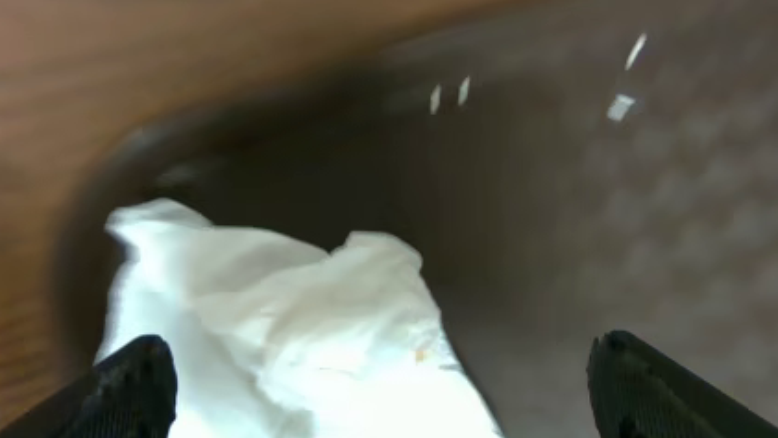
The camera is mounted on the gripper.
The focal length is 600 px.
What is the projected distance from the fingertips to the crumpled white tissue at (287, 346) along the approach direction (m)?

0.04 m

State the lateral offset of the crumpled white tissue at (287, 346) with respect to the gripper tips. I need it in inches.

1 in to the left

